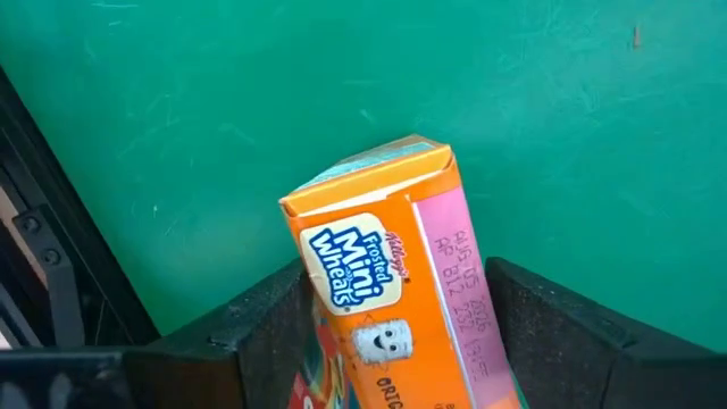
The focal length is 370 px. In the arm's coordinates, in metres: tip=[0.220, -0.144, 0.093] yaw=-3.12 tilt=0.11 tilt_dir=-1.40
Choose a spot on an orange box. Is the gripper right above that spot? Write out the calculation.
Orange box: pixel (379, 222)
Spot straight below the gripper: (400, 272)
Gap right in the picture ~ -0.007 m
Gap up in the picture ~ 0.022 m
Picture right, in the arm's axes = (cos(yaw), sin(yaw)) = (cos(-3.12), sin(-3.12)) = (-1.000, -0.022)
Picture up, in the arm's axes = (-sin(yaw), cos(yaw)) = (0.022, -1.000)
Move = gap right * picture right + gap up * picture up = -0.007 * (-1.000, -0.022) + 0.022 * (0.022, -1.000) = (0.007, -0.022) m
Goal = tip + move = (0.220, -0.144) + (0.007, -0.022) = (0.227, -0.166) m
Length of the move = sqrt(0.007**2 + (-0.022)**2) = 0.023 m
Lined up (within 0.02 m)? 0.023 >= 0.02, so no
